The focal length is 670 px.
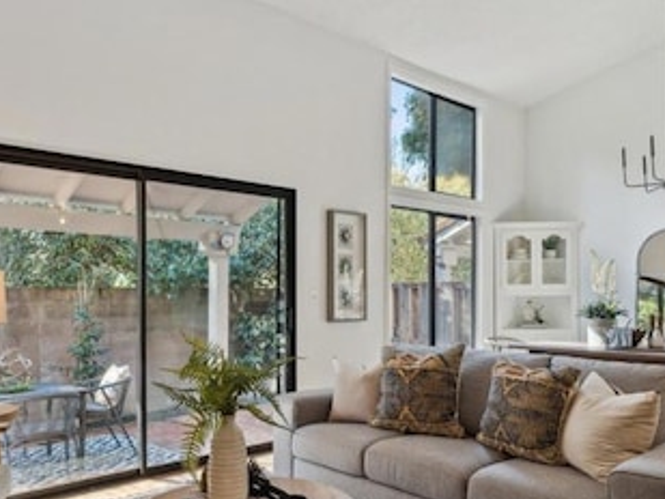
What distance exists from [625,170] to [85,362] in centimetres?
533

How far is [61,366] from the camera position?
159 inches

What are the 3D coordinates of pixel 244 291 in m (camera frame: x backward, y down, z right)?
(-5.01, 0.32, -0.66)

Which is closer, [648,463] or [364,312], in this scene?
[648,463]

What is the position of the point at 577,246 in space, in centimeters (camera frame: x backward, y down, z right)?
(-698, -2, 258)

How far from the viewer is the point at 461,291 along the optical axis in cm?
709

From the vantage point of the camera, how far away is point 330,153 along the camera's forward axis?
555 centimetres

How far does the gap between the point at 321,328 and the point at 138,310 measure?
1617 millimetres

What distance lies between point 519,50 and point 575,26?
0.52 metres

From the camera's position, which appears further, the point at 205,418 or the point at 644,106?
the point at 644,106

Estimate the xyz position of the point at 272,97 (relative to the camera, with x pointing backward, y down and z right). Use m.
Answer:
(-5.10, -1.14, -0.45)

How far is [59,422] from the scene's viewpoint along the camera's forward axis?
4.01 m

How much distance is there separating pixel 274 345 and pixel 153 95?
2.02 m

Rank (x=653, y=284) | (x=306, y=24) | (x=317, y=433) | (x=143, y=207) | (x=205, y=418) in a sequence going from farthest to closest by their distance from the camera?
1. (x=653, y=284)
2. (x=306, y=24)
3. (x=143, y=207)
4. (x=317, y=433)
5. (x=205, y=418)

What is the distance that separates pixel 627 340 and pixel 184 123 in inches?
140

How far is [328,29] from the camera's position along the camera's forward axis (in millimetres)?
5506

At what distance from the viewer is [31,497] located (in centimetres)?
376

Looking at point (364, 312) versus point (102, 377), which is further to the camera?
point (364, 312)

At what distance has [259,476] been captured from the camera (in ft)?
8.09

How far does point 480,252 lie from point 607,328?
2085mm

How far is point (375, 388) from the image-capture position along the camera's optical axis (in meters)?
3.69

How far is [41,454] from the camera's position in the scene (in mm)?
3964

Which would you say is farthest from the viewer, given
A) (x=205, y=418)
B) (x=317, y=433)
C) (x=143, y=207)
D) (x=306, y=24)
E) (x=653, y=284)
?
(x=653, y=284)
